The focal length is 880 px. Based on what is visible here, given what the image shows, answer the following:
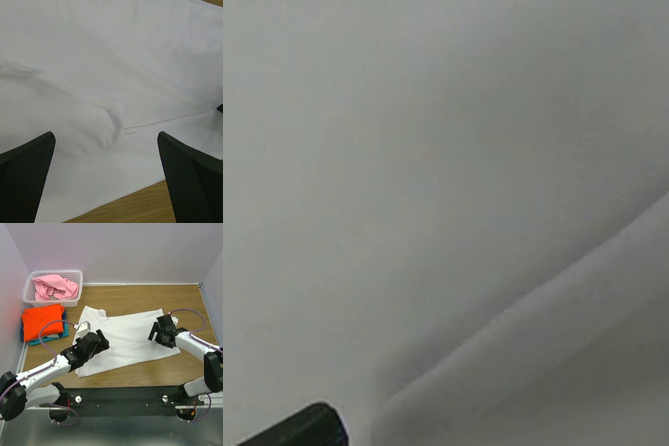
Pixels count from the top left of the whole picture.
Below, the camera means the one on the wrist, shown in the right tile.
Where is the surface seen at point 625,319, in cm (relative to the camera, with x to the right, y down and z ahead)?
(3.2, 1.7, 15.7)

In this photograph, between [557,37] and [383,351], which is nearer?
[557,37]

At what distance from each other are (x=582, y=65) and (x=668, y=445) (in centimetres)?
7.1

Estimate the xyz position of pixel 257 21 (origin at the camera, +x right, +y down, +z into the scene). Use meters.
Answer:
(-0.031, -0.034, 0.165)

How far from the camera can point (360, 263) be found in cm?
17.1

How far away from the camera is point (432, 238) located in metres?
0.165

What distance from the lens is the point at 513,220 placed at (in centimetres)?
15.9

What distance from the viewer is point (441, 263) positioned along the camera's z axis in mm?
166

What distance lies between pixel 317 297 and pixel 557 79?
2.46 inches

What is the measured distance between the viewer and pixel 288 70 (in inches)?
6.53

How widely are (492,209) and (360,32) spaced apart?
37 millimetres

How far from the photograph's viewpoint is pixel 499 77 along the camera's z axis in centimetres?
15.4

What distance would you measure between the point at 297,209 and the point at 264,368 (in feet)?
0.113

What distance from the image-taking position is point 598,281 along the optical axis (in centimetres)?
15.7

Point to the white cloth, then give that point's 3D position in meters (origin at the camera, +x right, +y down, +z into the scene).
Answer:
[645,104], at (0.033, -0.020, 0.147)

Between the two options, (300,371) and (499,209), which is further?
(300,371)

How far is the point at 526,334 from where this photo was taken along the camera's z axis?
16.4 centimetres

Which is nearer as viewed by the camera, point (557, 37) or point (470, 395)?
point (557, 37)
